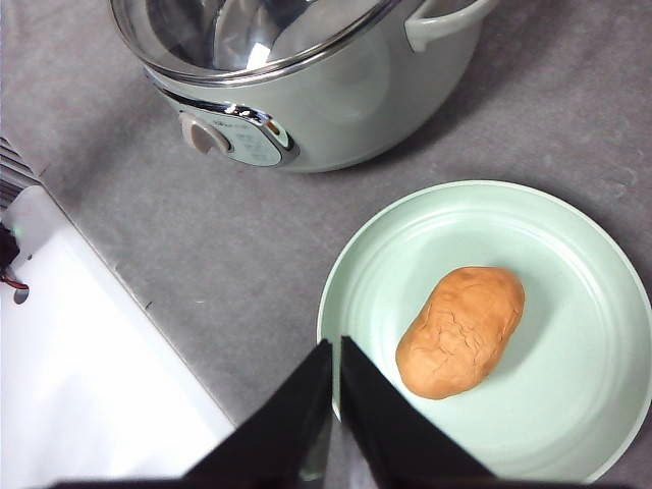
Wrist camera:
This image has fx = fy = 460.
If the potato were slid straight up to the top edge of the photo, would it still be in the left half?
=> No
The potato never gets reached by a sideways scan starting at the image centre if the scan goes which way, right or left?
=> Left
